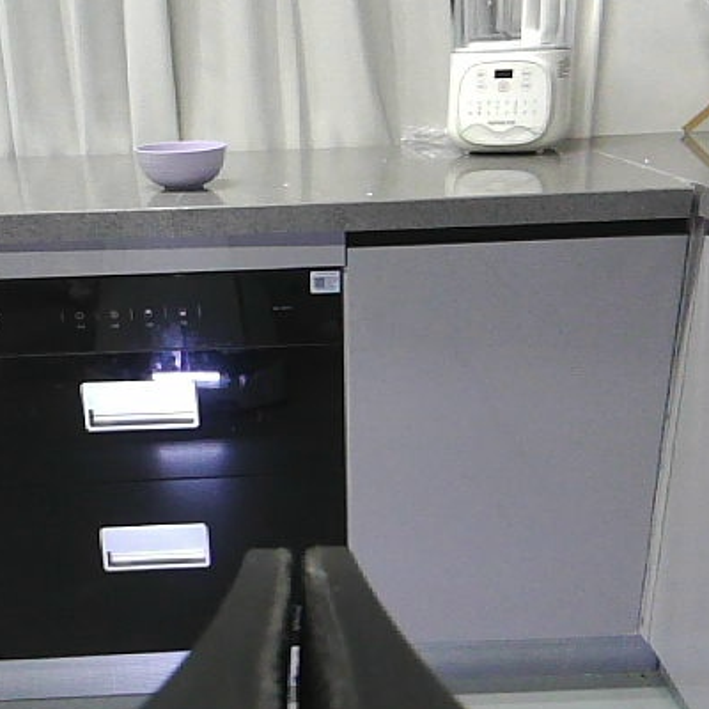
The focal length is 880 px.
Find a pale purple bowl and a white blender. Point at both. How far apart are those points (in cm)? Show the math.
Pale purple bowl: at (181, 165), depth ~ 123.0 cm
White blender: at (507, 107), depth ~ 145.6 cm
Offset in the image plane ~ 52.7 cm
Depth offset = 145.6 - 123.0 = 22.6 cm
Straight-line distance = sqrt(offset in the image plane**2 + depth offset**2) = sqrt(52.7**2 + 22.6**2) = 57.3 cm
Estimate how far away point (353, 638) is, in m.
0.092
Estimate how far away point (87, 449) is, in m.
1.290
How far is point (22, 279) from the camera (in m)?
1.189
